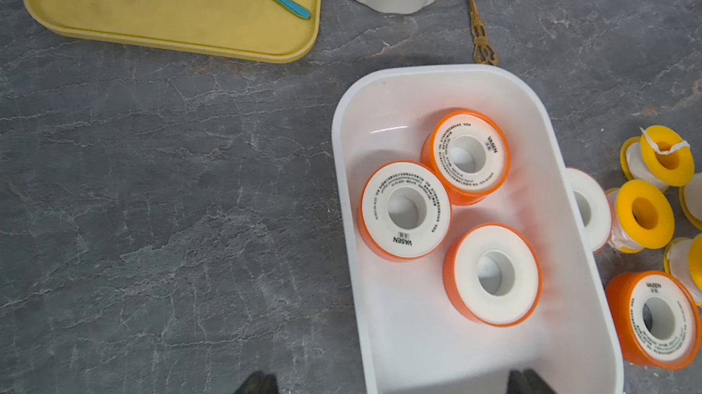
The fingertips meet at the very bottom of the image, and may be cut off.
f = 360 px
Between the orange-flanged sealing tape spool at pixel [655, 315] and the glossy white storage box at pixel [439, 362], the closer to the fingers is the glossy white storage box.
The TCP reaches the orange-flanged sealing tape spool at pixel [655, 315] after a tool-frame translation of 22.7 cm to the right, 14.9 cm down and 16.5 cm forward.
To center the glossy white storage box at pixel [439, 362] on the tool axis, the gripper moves 3.6 cm to the right and 14.6 cm down.
